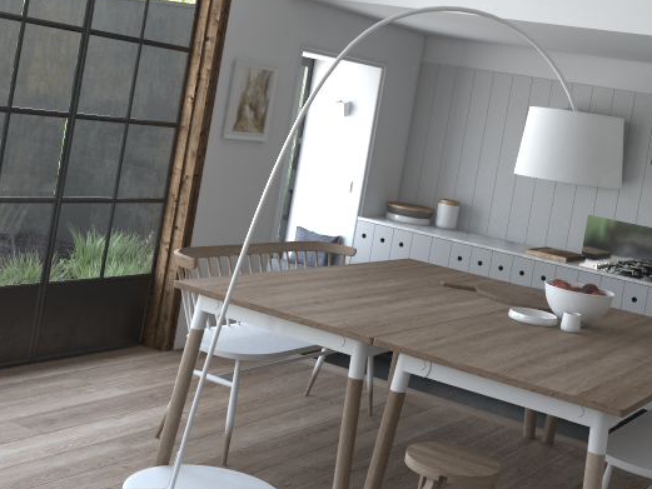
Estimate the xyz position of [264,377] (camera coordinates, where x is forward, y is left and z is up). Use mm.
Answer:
(6220, 327, -716)

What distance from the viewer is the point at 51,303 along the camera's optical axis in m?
5.81

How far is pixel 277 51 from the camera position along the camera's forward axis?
671 centimetres

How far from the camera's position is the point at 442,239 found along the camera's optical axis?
762 centimetres

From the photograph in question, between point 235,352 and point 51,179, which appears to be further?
point 51,179

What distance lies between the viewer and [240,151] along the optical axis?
662 cm

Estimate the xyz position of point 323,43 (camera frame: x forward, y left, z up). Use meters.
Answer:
(7.11, 0.02, 1.31)

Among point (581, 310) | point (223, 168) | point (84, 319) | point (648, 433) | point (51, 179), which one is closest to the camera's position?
point (648, 433)

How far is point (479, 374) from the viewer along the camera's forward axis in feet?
12.6

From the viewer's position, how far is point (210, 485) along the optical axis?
447 centimetres

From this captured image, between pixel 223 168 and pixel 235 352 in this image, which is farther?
pixel 223 168

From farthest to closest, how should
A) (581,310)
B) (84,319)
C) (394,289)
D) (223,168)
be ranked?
(223,168)
(84,319)
(394,289)
(581,310)

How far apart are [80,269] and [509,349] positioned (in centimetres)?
262

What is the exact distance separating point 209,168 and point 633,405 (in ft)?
11.0

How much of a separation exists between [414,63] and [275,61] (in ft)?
5.92

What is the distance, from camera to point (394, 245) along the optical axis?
7817mm

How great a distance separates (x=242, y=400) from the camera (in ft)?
18.7

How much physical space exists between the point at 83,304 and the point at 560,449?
2.59 m

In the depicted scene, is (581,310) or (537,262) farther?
(537,262)

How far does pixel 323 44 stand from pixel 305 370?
2.11 meters

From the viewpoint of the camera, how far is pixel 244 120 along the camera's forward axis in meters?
6.55

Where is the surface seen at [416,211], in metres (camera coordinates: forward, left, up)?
(8.00, -0.65, 0.24)

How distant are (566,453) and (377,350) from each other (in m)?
1.87
